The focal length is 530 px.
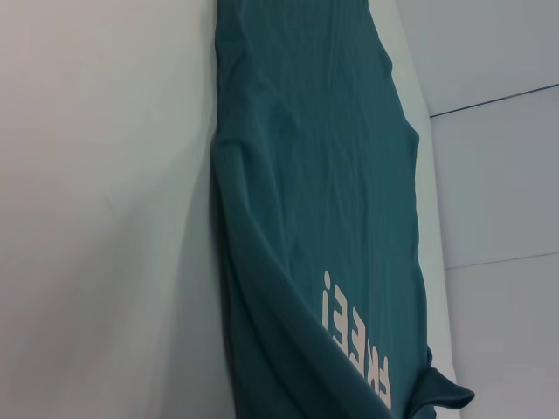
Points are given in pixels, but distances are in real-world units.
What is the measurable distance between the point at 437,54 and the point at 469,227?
0.343 m

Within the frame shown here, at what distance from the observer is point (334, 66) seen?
1.609 feet

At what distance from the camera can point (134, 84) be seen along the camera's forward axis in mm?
208

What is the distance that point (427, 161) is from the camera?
102.2 centimetres

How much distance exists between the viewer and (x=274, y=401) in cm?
24.5

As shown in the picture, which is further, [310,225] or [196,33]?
[310,225]

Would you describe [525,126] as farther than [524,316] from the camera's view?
Yes

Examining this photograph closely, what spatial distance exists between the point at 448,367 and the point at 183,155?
0.727 m

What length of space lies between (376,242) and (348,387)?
298 millimetres

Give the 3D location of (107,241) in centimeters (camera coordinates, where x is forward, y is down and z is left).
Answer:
(17.9, 0.9, 5.6)

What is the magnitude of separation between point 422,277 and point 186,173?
1.725 feet

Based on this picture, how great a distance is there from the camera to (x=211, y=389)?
0.223 meters

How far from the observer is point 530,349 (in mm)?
867

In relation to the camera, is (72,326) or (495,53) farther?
(495,53)

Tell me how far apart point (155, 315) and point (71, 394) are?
0.046m

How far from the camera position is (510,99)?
110.9 cm

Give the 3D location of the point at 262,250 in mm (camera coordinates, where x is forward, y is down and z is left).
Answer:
(245, 17, 5)

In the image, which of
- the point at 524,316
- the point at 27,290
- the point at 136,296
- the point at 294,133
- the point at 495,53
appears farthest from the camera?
the point at 495,53

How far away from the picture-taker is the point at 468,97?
3.695 feet

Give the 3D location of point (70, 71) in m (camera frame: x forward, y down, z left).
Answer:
(0.176, -0.047, 0.067)

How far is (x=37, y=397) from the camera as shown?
14.4 centimetres

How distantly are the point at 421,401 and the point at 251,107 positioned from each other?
1.323 feet

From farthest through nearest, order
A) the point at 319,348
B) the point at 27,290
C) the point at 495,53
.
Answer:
the point at 495,53, the point at 319,348, the point at 27,290
